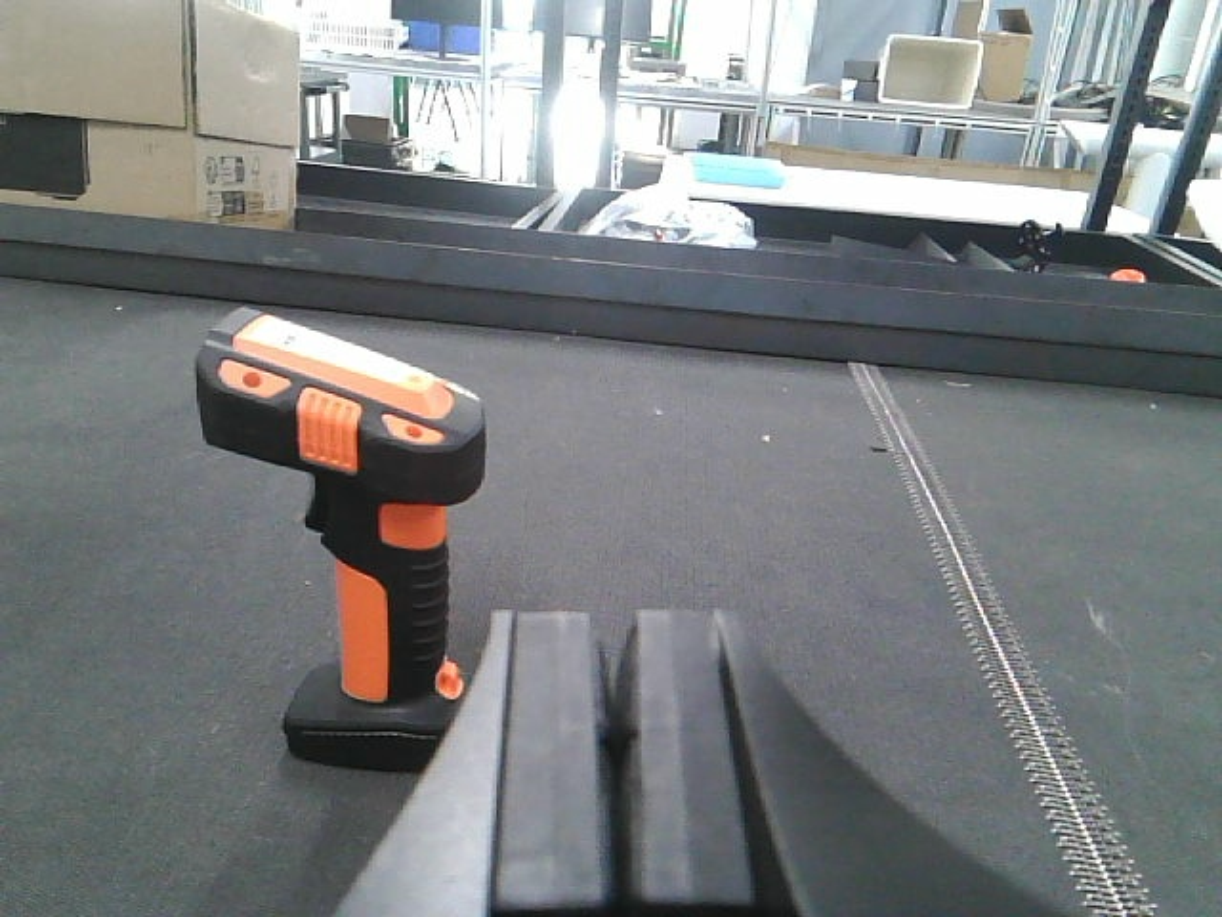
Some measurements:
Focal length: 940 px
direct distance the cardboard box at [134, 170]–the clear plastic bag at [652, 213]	91.2 centimetres
